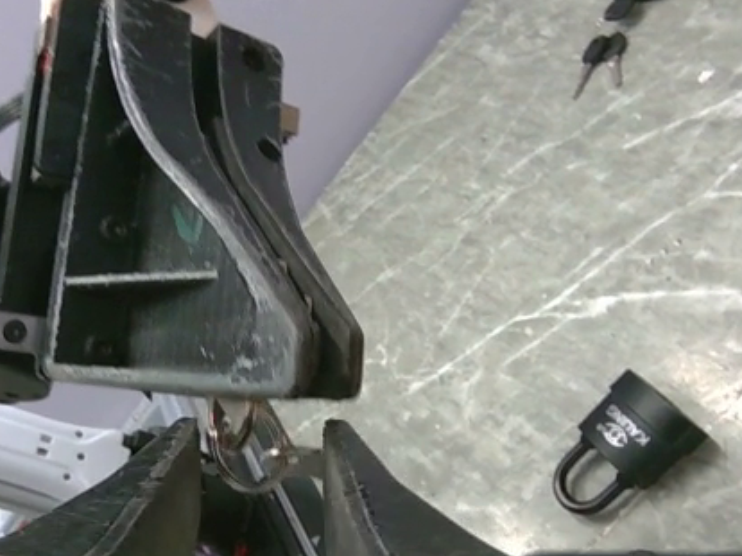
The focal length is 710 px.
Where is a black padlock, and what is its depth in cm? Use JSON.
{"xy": [635, 429], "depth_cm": 40.0}
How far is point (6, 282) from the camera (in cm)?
18.0
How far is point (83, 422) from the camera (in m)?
0.907
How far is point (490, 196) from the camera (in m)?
0.607
